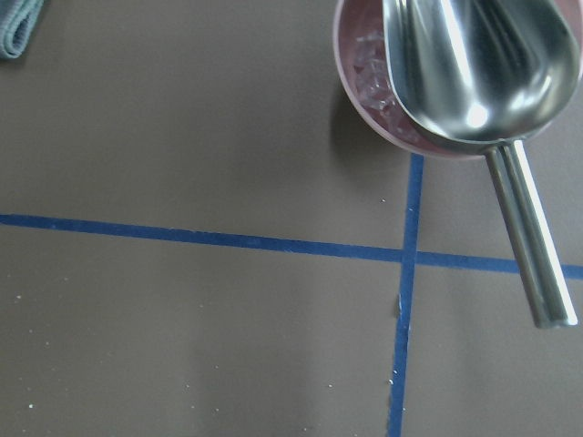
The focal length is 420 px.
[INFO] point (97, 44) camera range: 0.348 m
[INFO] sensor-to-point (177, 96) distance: 0.342 m
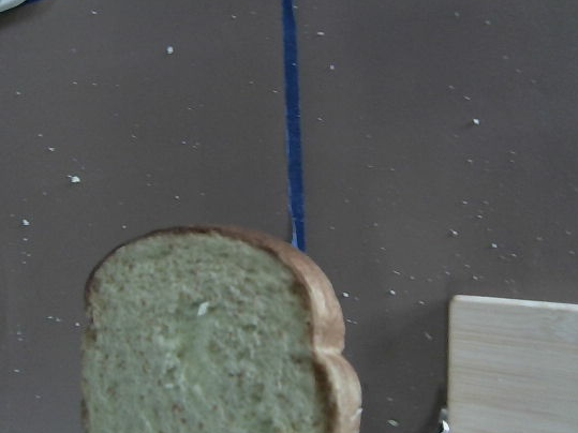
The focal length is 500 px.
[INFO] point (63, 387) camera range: 0.395 m
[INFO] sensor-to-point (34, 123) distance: 0.412 m
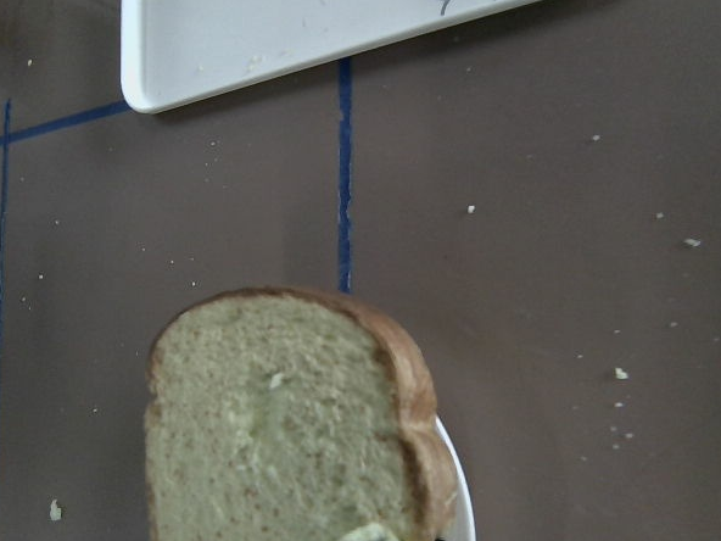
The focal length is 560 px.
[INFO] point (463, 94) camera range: 0.306 m
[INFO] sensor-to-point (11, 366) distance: 0.536 m
